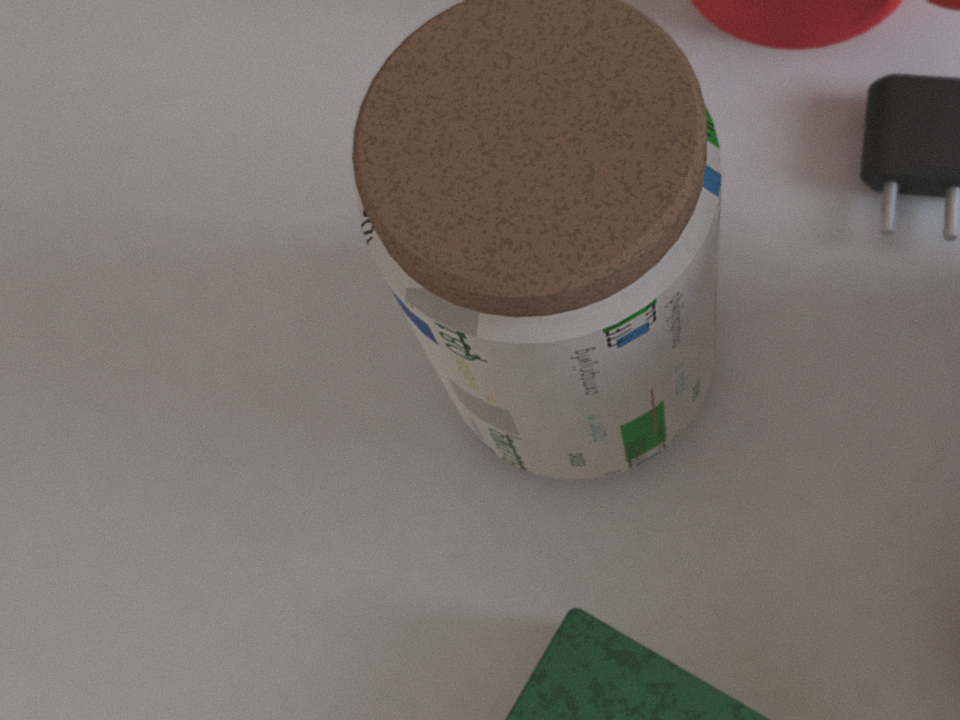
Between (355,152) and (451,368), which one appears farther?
(451,368)

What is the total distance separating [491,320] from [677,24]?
20.9 cm

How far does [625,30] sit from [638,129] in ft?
0.084

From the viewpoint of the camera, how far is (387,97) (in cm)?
28.1

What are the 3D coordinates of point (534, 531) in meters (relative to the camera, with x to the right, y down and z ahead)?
(0.017, 0.053, 0.384)

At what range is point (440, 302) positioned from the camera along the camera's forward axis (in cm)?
27.9

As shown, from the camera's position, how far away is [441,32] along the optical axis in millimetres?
285

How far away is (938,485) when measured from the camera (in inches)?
14.54

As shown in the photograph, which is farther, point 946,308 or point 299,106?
point 299,106

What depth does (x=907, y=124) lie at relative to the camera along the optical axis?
393mm

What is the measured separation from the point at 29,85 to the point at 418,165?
0.871ft

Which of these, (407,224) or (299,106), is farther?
(299,106)

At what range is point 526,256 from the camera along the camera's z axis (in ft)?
0.857

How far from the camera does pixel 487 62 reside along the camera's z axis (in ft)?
0.918

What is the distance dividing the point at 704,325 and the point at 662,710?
0.101 m

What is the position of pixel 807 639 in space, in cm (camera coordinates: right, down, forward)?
(9.5, 8.1, 36.0)

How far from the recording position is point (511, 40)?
0.281 m
